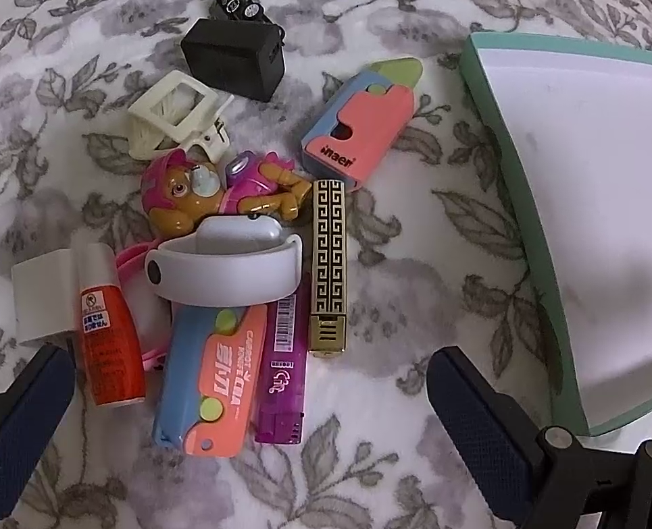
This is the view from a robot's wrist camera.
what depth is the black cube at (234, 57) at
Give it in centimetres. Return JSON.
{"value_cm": 19}
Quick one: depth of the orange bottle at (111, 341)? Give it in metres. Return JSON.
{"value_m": 0.15}
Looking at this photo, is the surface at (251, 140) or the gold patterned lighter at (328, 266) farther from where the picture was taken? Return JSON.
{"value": "surface at (251, 140)"}
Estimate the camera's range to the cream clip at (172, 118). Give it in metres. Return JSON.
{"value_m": 0.19}
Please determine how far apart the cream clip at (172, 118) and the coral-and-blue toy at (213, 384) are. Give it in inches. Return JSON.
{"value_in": 5}
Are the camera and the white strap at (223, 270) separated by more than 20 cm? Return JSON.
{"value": false}
